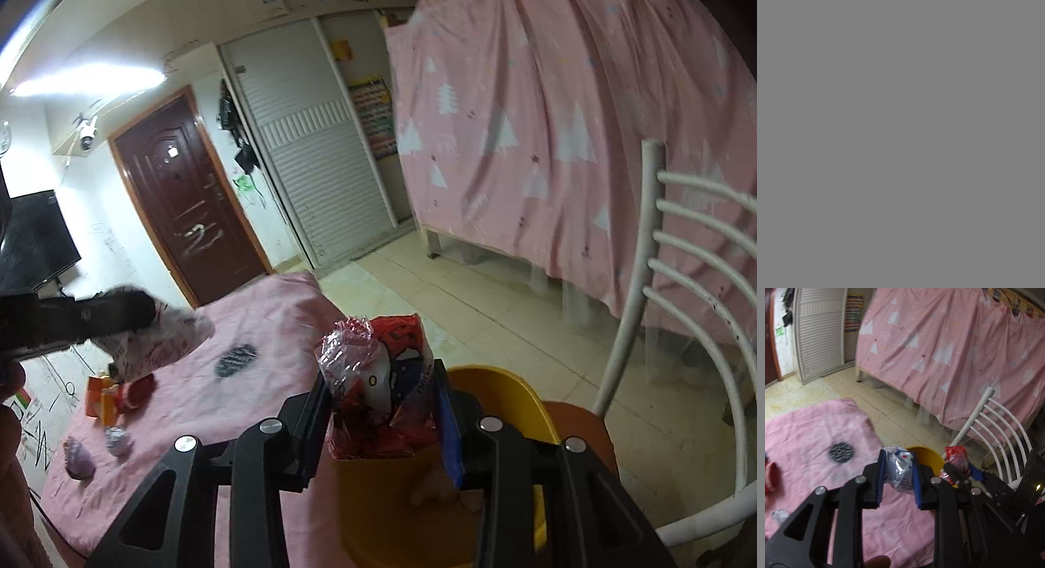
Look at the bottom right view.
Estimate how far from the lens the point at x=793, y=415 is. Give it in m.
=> 0.245
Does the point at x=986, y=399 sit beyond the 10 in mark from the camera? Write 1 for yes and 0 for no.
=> 1
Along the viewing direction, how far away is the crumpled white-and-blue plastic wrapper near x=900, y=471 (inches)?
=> 3.8
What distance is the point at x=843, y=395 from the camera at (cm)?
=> 148.6
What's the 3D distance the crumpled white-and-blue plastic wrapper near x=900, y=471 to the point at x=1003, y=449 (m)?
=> 0.447
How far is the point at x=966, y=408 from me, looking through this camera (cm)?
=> 105.2
